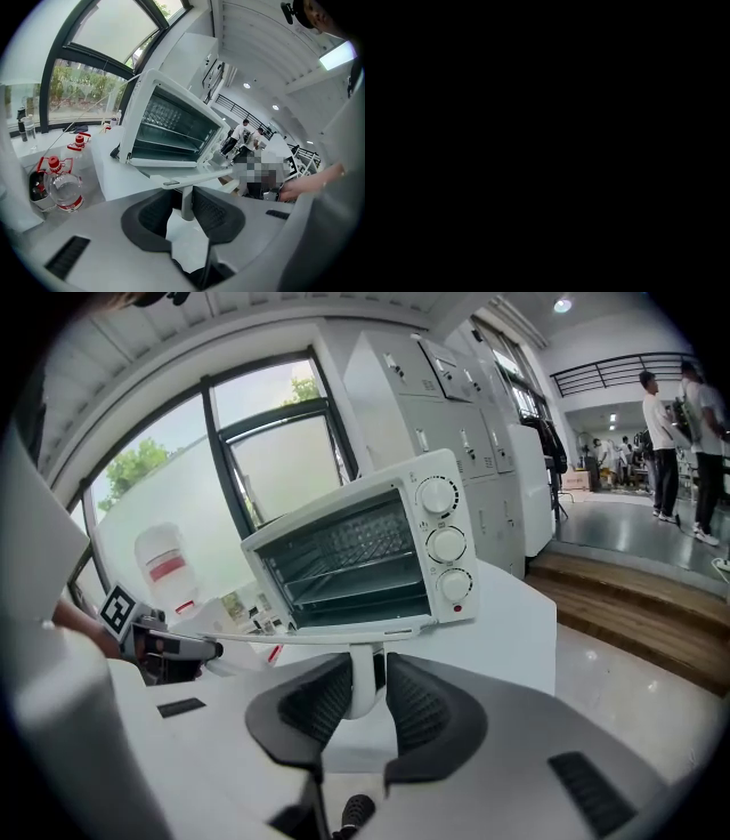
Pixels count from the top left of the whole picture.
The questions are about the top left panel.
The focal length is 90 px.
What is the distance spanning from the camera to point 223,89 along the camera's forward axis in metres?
5.50

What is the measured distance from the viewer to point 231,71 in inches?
160.63

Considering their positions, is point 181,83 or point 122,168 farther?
point 181,83

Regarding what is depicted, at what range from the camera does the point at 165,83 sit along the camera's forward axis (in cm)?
16.9

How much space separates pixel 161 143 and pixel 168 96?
0.16 meters

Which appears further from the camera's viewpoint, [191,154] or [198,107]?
[191,154]

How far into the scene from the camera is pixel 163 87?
0.18 m

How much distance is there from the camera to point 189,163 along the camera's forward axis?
0.40 meters

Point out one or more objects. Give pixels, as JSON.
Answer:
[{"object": "door handle", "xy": [196, 178]}]

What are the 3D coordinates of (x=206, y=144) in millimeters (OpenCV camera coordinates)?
(122, 3, 413)

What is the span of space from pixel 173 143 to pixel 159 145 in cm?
5.8

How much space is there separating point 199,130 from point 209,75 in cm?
106.3

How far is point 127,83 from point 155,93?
112.2 centimetres

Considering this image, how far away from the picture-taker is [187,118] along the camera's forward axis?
0.32 metres

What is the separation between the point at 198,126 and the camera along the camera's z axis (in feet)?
1.22

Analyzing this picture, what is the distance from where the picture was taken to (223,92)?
5575 millimetres

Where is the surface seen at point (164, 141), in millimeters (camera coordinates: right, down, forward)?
(-63, -10, 312)
